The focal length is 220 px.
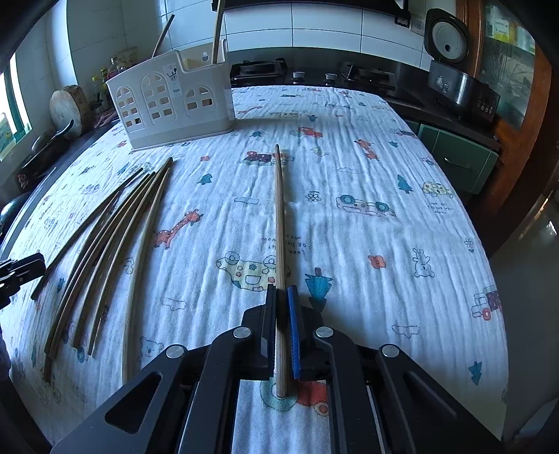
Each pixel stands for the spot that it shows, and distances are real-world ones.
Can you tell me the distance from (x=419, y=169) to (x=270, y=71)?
28.48 inches

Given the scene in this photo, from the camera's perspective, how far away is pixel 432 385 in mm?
40

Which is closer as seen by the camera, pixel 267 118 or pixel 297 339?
pixel 297 339

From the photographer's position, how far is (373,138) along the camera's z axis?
265mm

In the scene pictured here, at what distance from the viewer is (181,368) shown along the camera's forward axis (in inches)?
2.13

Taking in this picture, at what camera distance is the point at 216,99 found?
9.46 inches

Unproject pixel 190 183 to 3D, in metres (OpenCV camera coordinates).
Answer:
(-0.093, -0.057, 0.209)

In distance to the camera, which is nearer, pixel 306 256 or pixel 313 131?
pixel 306 256

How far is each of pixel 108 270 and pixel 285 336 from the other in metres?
0.160

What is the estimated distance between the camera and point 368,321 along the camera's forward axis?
118 mm

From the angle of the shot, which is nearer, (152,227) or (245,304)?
(245,304)

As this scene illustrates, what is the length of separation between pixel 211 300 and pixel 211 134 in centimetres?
24.9

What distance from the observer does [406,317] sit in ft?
0.379

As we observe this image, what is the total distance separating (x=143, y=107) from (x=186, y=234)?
23.7 centimetres

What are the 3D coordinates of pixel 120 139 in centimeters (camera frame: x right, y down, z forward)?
(-36.8, -22.8, 35.9)

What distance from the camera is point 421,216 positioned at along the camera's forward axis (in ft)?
0.556

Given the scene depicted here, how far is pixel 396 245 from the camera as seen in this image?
151mm

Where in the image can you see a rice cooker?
[454, 70]
